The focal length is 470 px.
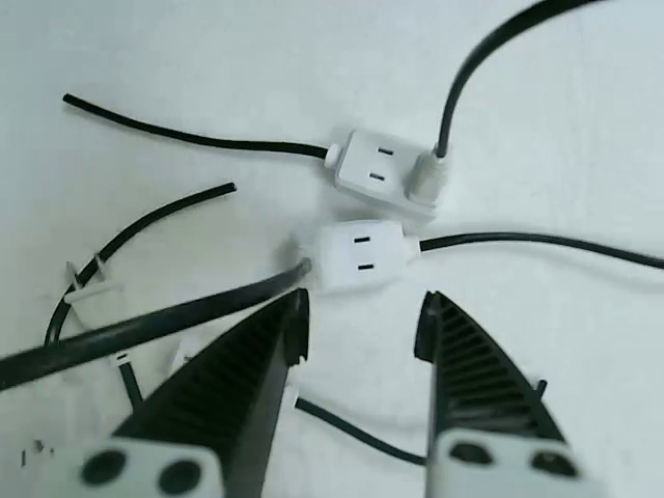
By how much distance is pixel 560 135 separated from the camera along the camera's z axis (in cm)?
22.0

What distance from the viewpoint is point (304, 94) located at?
22.9 cm

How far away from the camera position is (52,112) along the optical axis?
23.6cm

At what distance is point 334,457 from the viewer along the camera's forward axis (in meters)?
0.214

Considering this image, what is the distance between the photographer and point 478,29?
0.746 ft

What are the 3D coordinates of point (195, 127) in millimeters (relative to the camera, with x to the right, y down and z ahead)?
(-64, -56, 231)

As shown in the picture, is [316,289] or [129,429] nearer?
[129,429]

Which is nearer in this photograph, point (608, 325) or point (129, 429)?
point (129, 429)

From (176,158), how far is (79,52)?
7.6 cm

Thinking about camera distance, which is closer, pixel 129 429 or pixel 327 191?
pixel 129 429

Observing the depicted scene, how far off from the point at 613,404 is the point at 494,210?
0.327 feet

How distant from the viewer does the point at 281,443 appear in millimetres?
216

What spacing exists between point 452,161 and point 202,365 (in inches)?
6.37

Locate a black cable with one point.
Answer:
(425,177)

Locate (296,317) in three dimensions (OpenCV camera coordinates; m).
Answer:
(-0.008, 0.020, 0.127)

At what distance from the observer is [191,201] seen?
22.3 cm

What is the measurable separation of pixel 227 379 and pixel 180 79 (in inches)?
7.15

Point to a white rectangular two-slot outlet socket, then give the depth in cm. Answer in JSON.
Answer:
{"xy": [361, 255], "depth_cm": 20.0}

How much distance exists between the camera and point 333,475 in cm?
21.3
